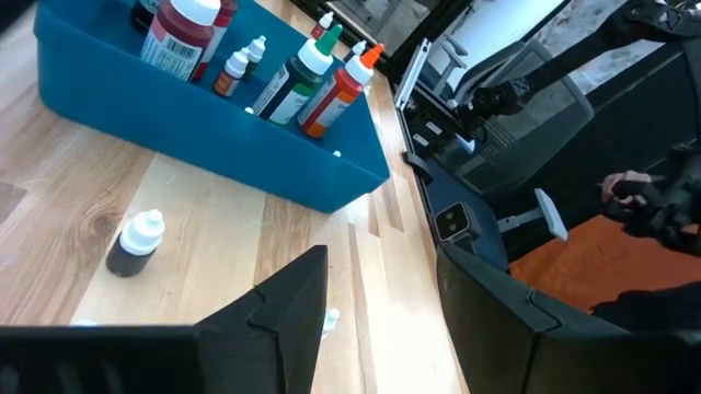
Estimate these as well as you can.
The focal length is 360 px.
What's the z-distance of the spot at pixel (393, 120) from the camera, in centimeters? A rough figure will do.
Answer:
65 cm
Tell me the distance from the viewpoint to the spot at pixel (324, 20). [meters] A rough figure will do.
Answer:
0.62 m
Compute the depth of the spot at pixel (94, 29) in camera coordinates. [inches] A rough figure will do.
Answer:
11 in
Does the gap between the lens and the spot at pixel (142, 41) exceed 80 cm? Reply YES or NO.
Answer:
NO
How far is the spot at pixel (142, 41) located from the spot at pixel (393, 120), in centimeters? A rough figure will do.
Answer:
43 cm
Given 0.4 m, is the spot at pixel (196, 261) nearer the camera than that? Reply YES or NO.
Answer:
YES
